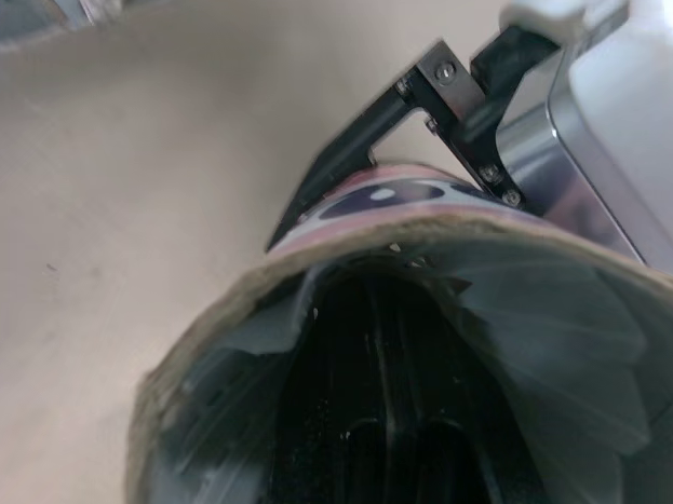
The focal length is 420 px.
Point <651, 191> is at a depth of 2.6 in.
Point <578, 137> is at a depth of 2.9 in.
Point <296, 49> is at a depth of 7.6 in.
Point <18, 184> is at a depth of 5.6 in.
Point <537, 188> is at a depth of 3.4 in.
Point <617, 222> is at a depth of 2.8 in.
